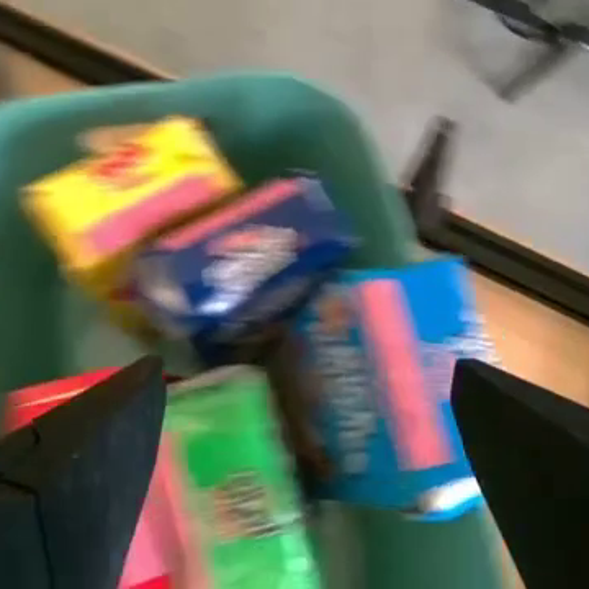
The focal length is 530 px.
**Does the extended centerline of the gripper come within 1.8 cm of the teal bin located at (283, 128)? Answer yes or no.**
no

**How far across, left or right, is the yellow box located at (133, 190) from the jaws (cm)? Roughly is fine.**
left by 6

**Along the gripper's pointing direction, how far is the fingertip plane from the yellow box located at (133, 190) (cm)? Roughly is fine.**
11

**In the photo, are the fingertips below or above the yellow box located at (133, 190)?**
below

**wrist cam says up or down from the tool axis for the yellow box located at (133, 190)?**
up

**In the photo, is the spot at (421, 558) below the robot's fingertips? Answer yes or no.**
yes

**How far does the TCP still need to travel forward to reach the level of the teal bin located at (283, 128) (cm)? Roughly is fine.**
16

